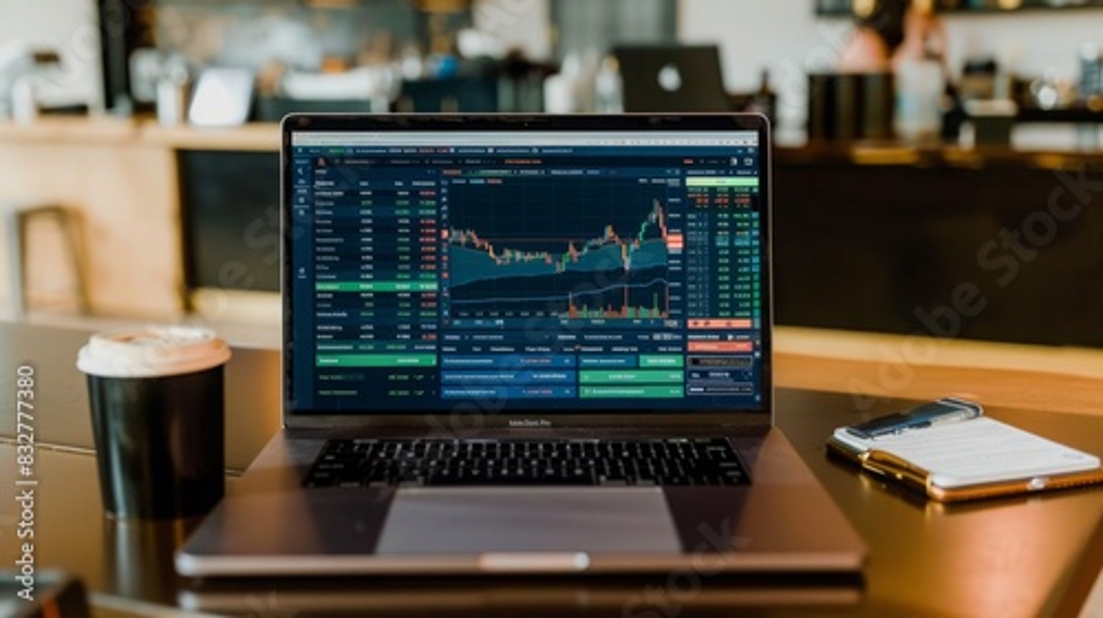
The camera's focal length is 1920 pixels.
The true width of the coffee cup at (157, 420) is 8 cm.
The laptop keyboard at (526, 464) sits 123 cm from the camera.
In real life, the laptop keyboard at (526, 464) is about 27 cm long.
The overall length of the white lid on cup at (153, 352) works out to 9 cm.
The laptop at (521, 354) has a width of 33 cm.
